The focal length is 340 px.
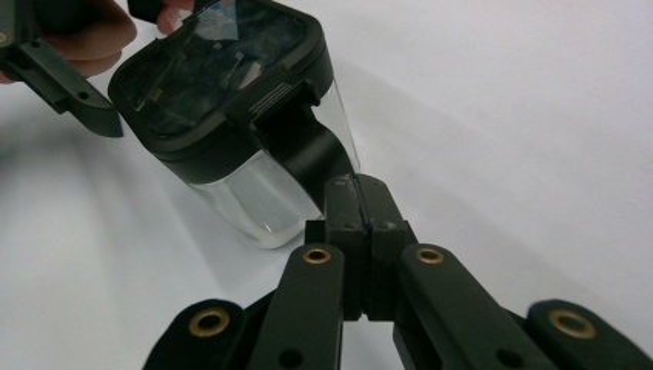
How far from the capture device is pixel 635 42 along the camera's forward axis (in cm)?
18.1

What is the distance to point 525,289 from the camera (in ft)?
0.430

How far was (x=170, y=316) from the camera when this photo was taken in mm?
164

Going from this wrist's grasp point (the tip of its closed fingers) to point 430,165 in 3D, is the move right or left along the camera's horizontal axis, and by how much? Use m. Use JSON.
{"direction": "right", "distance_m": 0.045}

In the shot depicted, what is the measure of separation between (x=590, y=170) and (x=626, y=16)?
0.376 feet

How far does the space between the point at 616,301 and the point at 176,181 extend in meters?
0.227

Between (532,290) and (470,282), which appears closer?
(470,282)

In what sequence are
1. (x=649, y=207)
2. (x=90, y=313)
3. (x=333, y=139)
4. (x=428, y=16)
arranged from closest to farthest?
(x=333, y=139) → (x=649, y=207) → (x=90, y=313) → (x=428, y=16)

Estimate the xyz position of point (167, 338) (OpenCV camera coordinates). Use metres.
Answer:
(-0.025, 0.025, 0.053)

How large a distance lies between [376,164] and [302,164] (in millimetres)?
91

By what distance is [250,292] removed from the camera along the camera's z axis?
0.527 ft

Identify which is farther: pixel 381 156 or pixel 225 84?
pixel 381 156

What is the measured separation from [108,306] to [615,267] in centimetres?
23.4

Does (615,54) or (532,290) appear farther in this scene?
(615,54)

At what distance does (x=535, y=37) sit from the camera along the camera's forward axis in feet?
0.663

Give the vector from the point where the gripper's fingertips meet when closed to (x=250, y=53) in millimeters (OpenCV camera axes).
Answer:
(-35, -53, 4)

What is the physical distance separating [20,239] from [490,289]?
28.4cm

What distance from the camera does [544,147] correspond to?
162mm

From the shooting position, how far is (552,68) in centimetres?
18.6

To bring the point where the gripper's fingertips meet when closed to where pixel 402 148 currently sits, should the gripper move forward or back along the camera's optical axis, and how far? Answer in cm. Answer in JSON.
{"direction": "forward", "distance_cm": 7.0}

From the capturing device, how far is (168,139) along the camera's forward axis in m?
0.105

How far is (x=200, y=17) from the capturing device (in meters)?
0.136

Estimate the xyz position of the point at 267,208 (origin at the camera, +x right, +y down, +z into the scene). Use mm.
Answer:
(-25, 11, 146)

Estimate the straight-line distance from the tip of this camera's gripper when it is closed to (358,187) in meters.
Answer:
0.021

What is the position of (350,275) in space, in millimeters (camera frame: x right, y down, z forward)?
(6, 21, 77)

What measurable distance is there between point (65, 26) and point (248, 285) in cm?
18.8

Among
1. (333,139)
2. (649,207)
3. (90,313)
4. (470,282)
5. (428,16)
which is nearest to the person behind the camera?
(470,282)
